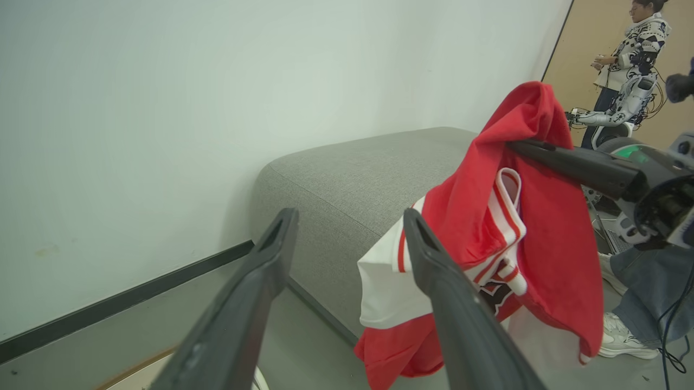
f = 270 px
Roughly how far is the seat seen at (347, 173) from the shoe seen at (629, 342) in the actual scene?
85.3 cm
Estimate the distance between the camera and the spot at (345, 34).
71.9 cm
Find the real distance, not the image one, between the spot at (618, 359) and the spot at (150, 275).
123.8 cm
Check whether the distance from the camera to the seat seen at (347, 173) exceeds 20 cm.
yes
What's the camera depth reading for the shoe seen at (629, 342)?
64.4 cm
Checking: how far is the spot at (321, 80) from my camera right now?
73.3 cm
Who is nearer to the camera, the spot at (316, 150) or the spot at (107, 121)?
the spot at (107, 121)
